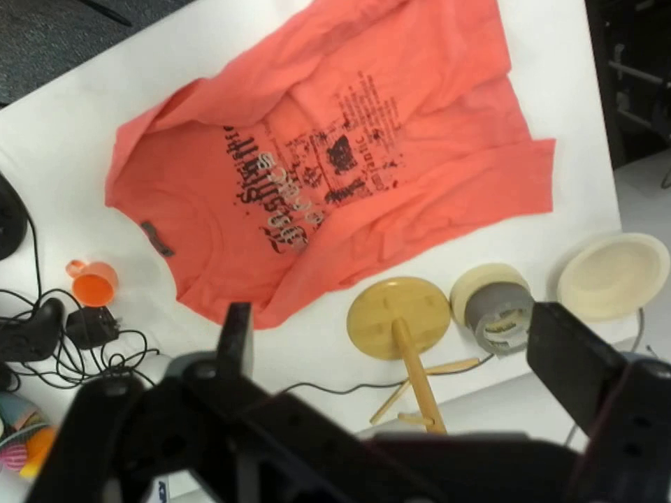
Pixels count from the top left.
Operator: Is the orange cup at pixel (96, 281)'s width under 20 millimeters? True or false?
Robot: False.
